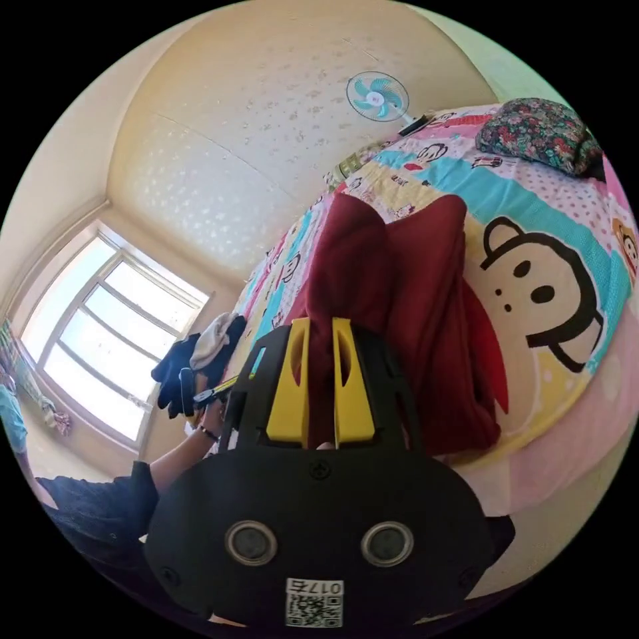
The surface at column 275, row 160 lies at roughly 108.4cm from the camera.
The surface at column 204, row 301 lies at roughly 189.8cm from the camera.
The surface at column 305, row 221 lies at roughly 115.3cm from the camera.
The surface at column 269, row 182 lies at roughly 123.1cm from the camera.
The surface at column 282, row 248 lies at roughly 120.4cm from the camera.
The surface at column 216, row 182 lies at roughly 120.0cm from the camera.
